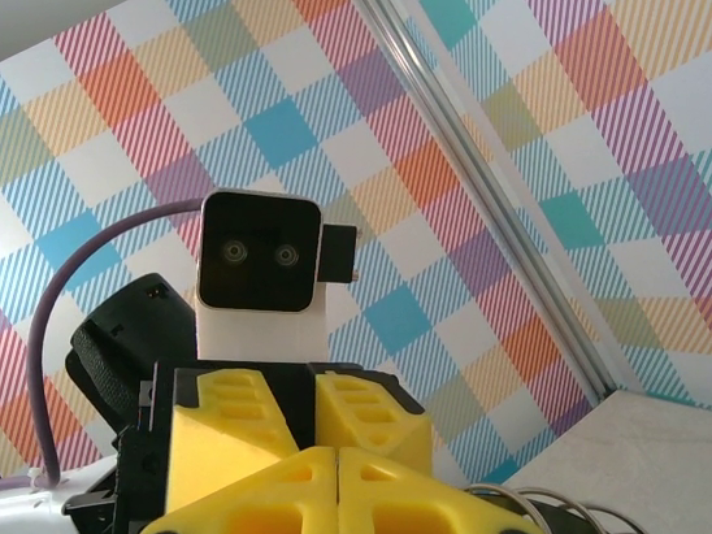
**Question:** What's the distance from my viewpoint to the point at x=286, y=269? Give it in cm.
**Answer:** 18.3 cm.

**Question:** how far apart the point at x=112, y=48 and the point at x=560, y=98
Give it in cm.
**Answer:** 63.3 cm.

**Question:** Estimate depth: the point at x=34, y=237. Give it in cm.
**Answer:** 70.1 cm.

